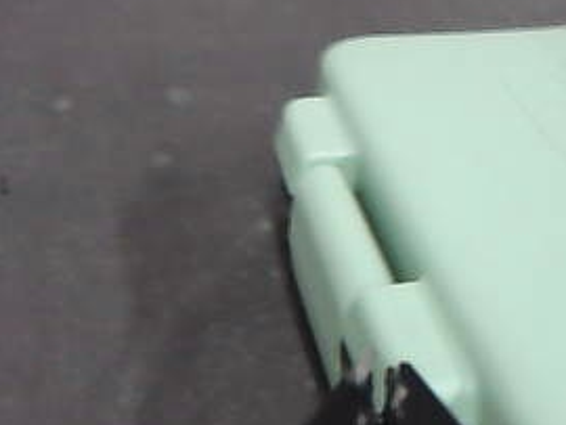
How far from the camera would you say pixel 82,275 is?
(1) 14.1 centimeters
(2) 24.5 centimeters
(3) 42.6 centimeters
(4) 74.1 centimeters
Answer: 3
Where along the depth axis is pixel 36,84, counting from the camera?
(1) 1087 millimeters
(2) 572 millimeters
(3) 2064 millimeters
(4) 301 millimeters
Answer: 2
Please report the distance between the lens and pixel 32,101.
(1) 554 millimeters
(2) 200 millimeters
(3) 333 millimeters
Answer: 1
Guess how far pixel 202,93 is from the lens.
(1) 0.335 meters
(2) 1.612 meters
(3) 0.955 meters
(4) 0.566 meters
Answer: 4
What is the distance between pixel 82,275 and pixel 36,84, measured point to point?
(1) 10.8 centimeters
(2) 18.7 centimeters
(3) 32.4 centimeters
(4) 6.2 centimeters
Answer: 2
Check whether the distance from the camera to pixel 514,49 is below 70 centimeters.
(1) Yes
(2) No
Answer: 1
